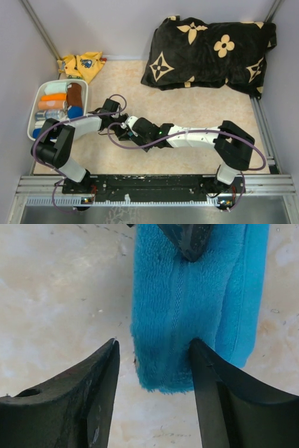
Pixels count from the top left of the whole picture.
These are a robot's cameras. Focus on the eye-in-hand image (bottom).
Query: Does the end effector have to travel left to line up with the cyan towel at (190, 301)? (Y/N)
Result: N
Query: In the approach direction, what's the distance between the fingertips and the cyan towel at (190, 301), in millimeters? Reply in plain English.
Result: Along the tool axis, the cyan towel at (190, 301) sits beyond the tool tip by 18 mm.
